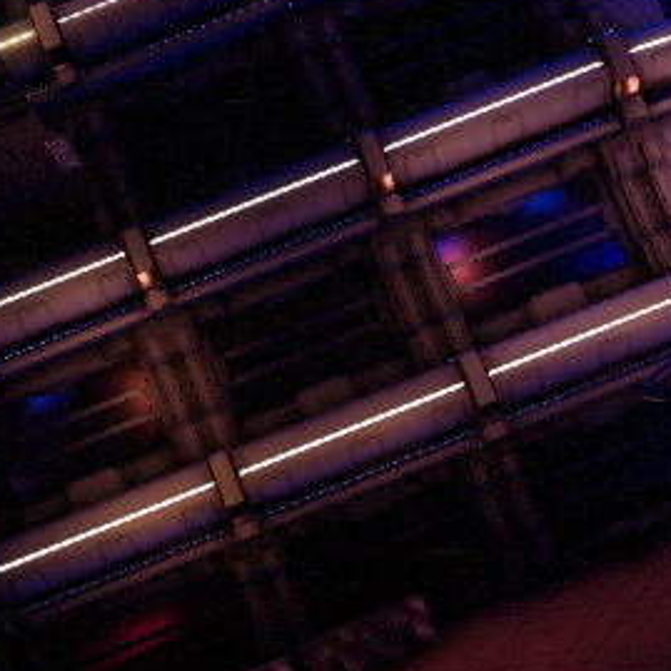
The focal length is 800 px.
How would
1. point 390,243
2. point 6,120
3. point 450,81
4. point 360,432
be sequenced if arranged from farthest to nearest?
point 450,81 → point 390,243 → point 360,432 → point 6,120

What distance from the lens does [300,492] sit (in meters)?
15.2

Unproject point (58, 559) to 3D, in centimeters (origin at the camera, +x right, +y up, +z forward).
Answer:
(-520, -422, 1411)

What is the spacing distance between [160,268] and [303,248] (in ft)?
9.11

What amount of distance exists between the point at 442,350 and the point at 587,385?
281 cm

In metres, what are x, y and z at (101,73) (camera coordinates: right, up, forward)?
(-4.69, 5.10, 15.78)

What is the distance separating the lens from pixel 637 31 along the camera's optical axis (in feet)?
55.1

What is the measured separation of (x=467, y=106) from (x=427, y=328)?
4283mm

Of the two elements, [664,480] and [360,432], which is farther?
[664,480]

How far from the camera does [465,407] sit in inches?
603

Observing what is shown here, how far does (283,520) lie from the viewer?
15.0 meters

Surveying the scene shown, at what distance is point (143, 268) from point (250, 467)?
14.0ft

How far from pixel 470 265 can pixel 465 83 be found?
144 inches

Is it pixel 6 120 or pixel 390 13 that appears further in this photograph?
pixel 390 13

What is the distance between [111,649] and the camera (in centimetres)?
1514

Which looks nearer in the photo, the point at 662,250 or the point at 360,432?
the point at 360,432

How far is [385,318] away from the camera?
16.5m

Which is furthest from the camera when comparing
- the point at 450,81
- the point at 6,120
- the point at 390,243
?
the point at 450,81

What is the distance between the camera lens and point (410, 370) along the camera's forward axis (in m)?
16.3

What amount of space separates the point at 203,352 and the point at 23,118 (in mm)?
6214

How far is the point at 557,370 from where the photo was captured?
51.2ft

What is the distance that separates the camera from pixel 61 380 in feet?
51.6

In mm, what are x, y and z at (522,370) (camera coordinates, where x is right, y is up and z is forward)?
(3410, -735, 15457)
